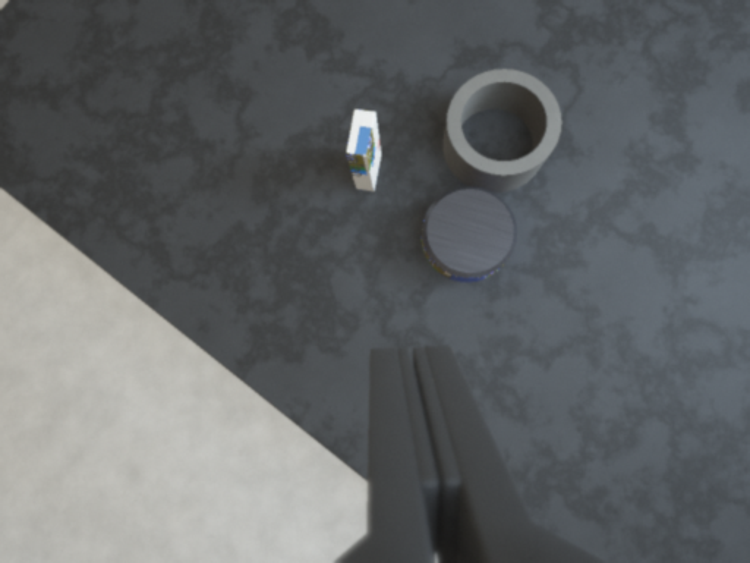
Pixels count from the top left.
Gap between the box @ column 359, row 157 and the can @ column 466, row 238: 2 in
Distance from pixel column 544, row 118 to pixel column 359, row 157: 7 in
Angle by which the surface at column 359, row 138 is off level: 0°
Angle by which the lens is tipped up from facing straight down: 9°
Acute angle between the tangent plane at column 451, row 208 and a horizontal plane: 0°
